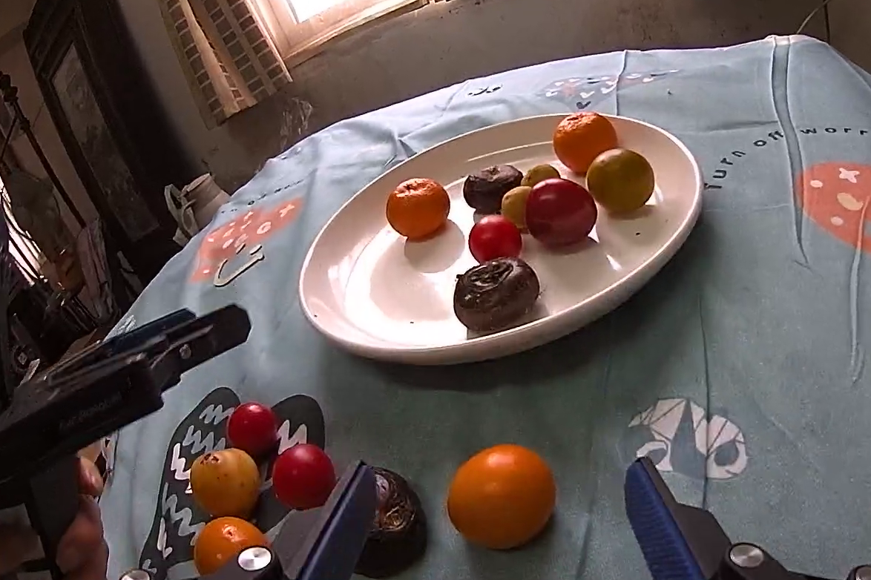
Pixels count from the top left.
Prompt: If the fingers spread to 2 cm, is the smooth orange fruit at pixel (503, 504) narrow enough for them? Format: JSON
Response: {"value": false}

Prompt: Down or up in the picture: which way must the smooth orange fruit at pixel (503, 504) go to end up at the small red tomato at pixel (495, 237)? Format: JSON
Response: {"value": "up"}

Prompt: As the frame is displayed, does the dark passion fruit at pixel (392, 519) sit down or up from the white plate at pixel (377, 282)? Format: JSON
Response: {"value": "down"}

